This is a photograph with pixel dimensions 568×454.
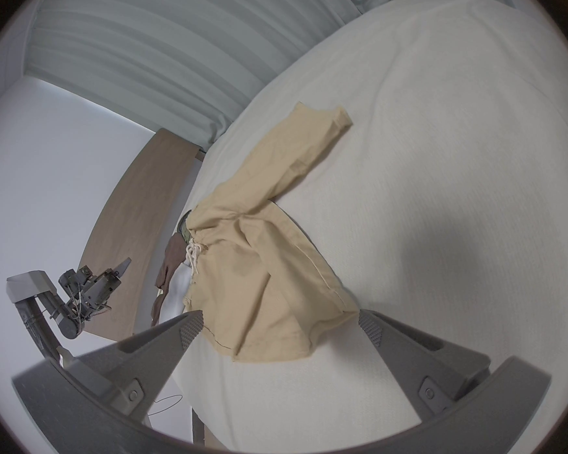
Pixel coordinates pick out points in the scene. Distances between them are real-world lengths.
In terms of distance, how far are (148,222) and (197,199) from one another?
1.519 ft

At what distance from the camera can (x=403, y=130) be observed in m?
0.134

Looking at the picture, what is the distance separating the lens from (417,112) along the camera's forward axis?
12.6cm

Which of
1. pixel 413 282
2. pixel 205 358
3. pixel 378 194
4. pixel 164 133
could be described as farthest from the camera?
pixel 164 133

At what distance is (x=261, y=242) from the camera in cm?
21.0

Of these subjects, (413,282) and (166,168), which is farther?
(166,168)

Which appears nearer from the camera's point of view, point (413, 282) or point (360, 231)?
point (413, 282)

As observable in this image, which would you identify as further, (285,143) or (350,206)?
(285,143)

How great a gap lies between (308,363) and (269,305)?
0.077 metres

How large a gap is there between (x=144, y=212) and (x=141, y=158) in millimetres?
430

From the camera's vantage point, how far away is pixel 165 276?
0.520m

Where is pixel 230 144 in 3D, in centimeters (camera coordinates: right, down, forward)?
(-25.2, -38.8, 72.8)

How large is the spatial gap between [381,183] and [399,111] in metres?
0.098

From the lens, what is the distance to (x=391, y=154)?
138 mm

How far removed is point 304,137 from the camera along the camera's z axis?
26.2 centimetres

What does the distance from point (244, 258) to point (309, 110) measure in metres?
0.309

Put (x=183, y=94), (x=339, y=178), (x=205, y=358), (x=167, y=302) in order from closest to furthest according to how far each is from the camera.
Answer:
1. (x=339, y=178)
2. (x=205, y=358)
3. (x=167, y=302)
4. (x=183, y=94)

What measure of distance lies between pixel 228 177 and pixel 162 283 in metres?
0.464

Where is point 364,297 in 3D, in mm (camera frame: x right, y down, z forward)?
(62, 54, 117)

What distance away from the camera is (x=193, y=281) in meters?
0.361

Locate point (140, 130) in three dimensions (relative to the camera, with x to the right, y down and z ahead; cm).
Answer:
(-118.2, -80.3, 99.9)

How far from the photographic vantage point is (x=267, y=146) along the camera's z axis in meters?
0.339

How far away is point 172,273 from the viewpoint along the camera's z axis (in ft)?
1.506
